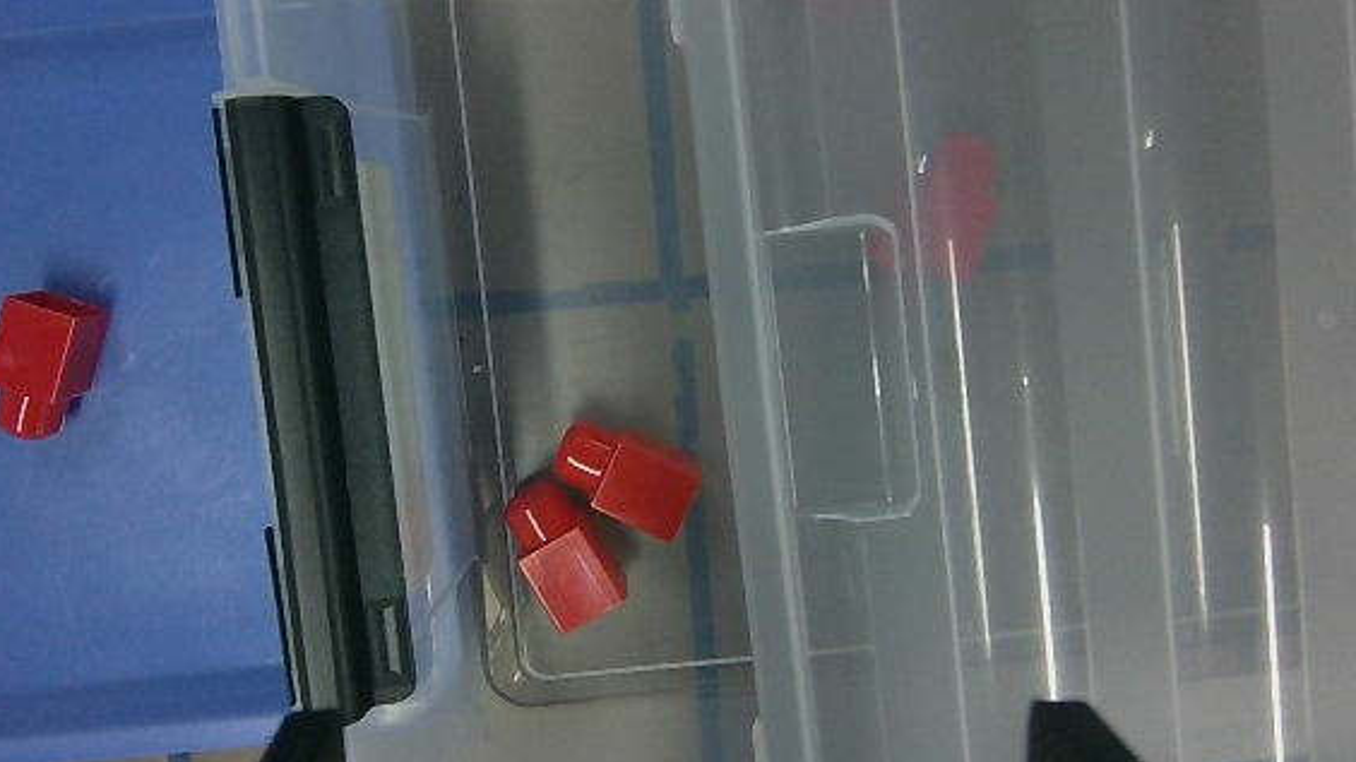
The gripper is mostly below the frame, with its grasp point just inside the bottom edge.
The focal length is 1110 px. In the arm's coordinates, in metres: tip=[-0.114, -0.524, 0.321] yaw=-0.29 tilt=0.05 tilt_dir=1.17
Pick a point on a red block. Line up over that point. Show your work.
Red block: at (643, 481)
Spot straight below the gripper: (625, 427)
Gap right in the picture ≈ 0.007 m
Gap up in the picture ≈ -0.019 m
Picture right, in the arm's axes = (cos(yaw), sin(yaw)) = (cos(-0.29), sin(-0.29)) = (0.958, -0.286)
Picture up, in the arm's axes = (-sin(yaw), cos(yaw)) = (0.286, 0.958)
Move = gap right × picture right + gap up × picture up = 0.007 × (0.958, -0.286) + (-0.019) × (0.286, 0.958) = (0.001, -0.020) m
Goal = tip + move = (-0.114, -0.524) + (0.001, -0.020) = (-0.113, -0.544) m
Length of the move = √(0.001² + (-0.020)²) = 0.02002 m
Already lined up (within 0.02 m)? 0.02002 ≥ 0.02, so no
